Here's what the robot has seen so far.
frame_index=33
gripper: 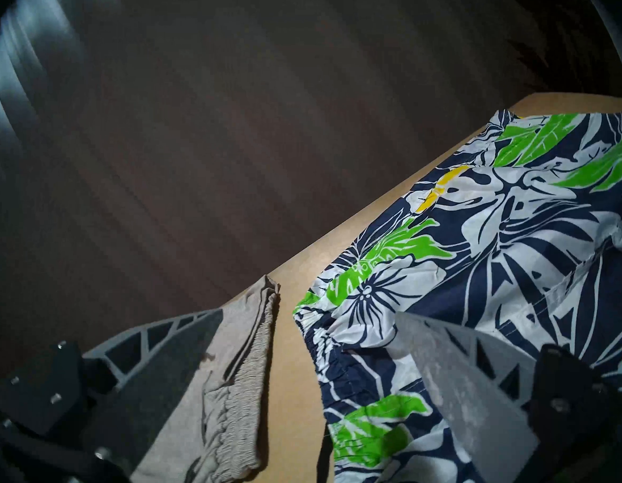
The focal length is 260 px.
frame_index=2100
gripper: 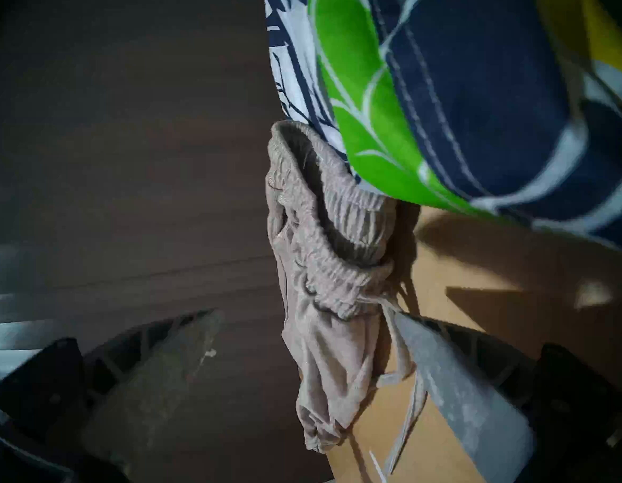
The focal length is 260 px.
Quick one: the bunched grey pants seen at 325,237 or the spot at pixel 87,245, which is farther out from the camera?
The spot at pixel 87,245
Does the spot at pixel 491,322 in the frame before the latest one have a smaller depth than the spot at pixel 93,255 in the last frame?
Yes
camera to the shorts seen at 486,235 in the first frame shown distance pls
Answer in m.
0.227 m
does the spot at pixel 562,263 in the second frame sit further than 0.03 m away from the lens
Yes
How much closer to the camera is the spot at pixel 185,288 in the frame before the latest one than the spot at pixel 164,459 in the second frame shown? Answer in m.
0.605 m
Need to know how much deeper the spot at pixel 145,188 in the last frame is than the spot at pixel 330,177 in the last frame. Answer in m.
0.671 m
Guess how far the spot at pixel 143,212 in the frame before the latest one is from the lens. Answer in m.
1.022 m
